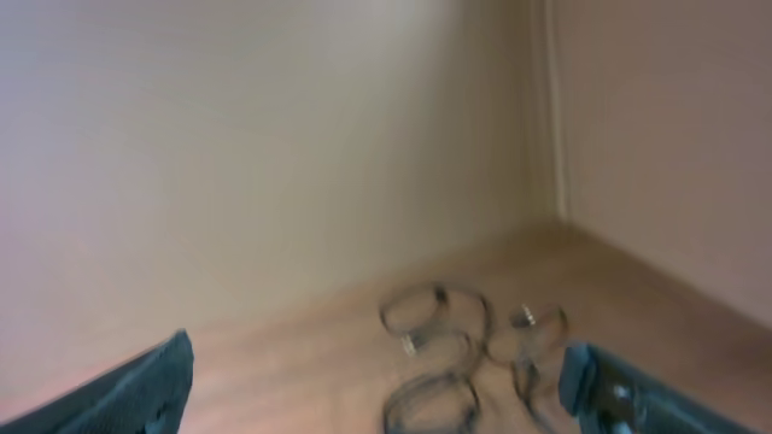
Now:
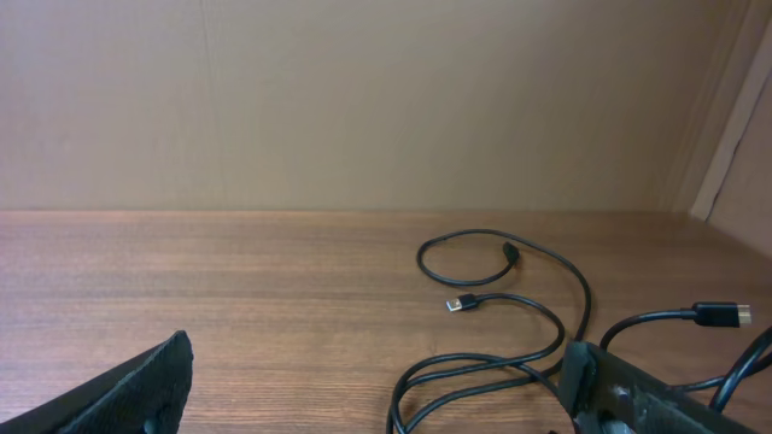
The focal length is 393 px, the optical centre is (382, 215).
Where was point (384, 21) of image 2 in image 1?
[308, 168]
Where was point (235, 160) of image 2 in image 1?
[234, 288]
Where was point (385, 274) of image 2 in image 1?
[362, 338]
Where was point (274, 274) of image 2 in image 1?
[291, 364]
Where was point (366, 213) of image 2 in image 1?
[338, 293]
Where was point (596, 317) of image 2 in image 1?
[496, 329]
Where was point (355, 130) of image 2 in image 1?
[312, 241]
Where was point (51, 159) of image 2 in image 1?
[99, 332]
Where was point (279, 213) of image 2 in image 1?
[277, 314]
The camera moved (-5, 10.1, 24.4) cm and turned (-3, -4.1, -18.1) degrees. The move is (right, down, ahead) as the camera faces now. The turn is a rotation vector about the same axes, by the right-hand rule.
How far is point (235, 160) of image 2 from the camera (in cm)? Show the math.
Same point in image 1: (234, 288)
Lens distortion: small
Corrected for the turn = (234, 288) rotated by (3, 4.1, 18.1) degrees = (254, 222)
Shift in y = 222 - 160 = 62 px
Pixels from centre = 222 - 215 = 7 px
Depth = (focal length * move down - pixels from centre * move ahead) / shift = (393 * 10.1 - 7 * 24.4) / 62 = (3969.3 - 170.8) / 62 = 3798.5 / 62 = 61.3 cm
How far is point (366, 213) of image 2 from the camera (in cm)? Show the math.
Same point in image 1: (338, 293)
Lens distortion: small
Corrected for the turn = (338, 293) rotated by (3, 4.1, 18.1) degrees = (348, 259)
Shift in y = 259 - 213 = 46 px
Pixels from centre = 259 - 215 = 44 px
Depth = (focal length * move down - pixels from centre * move ahead) / shift = (393 * 10.1 - 44 * 24.4) / 46 = (3969.3 - 1073.6) / 46 = 2895.7 / 46 = 62.9 cm
